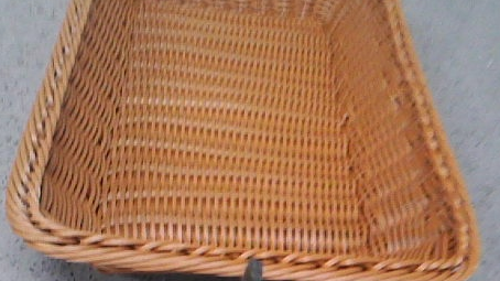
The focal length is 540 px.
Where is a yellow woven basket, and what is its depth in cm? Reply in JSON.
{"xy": [223, 120], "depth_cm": 39.2}
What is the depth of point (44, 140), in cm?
28.4
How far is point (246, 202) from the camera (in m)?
0.349
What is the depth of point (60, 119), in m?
0.308
